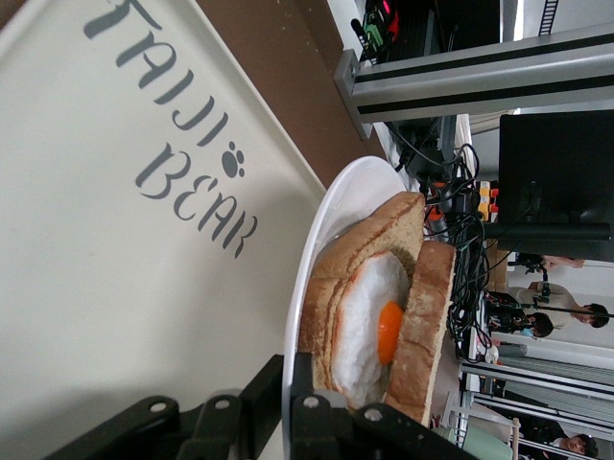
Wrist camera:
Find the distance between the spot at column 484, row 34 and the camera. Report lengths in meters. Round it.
0.45 meters.
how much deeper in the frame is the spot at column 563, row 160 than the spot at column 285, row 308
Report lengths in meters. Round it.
0.49 meters.
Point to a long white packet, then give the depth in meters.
Not found.
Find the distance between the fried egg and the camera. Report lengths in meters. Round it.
0.18 meters.
